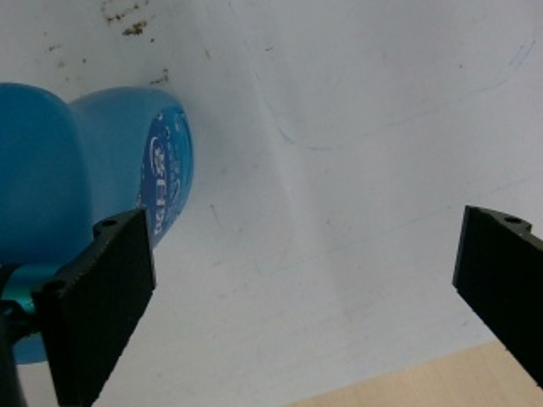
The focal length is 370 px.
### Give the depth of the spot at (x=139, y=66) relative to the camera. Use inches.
about 9.3 in

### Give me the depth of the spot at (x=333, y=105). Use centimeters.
about 24.7 cm

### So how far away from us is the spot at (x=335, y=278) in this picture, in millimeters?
about 283 mm

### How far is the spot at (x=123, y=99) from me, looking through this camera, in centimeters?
about 17.0 cm

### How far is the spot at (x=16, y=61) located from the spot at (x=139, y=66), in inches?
about 3.2 in

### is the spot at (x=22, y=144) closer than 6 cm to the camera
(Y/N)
N

